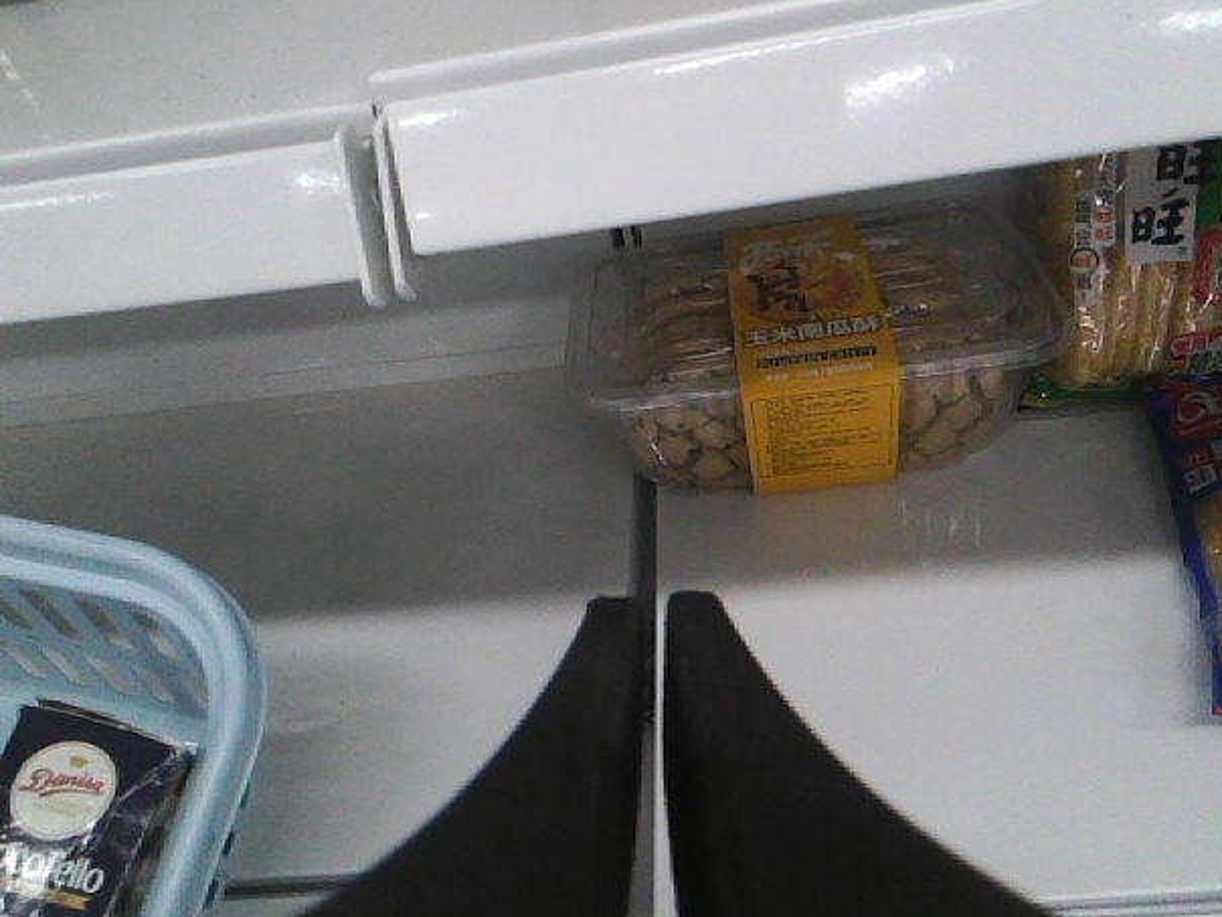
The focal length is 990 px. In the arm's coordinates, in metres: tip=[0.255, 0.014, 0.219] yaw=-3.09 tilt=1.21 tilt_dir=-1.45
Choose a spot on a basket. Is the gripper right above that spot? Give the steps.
Basket: pixel (114, 628)
Going straight down, the gripper lands: below the picture
Offset right in the picture ≈ -0.207 m
Offset up in the picture ≈ 0.138 m
Picture right, in the arm's axes = (cos(yaw), sin(yaw)) = (cos(-3.09), sin(-3.09)) = (-0.999, -0.052)
Picture up, in the arm's axes = (-sin(yaw), cos(yaw)) = (0.052, -0.999)
Move = offset right × picture right + offset up × picture up = -0.207 × (-0.999, -0.052) + 0.138 × (0.052, -0.999) = (0.214, -0.127) m
Goal = tip + move = (0.255, 0.014) + (0.214, -0.127) = (0.469, -0.113) m
Distance to move = √(0.214² + (-0.127)²) = 0.249 m
Lined up (within 0.02 m)? 0.249 ≥ 0.02, so no
